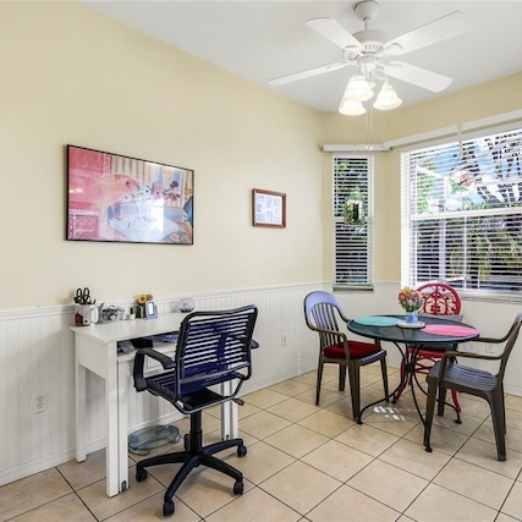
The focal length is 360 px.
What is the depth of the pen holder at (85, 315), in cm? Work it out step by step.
Endpoints: (74, 315), (99, 315)
Physical size: about 15.2 cm
Size in the image = 99 - 74 = 25 px
Depth = focal length * physical size / size in the image = 360 * 15.2 / 25 = 218.9 cm
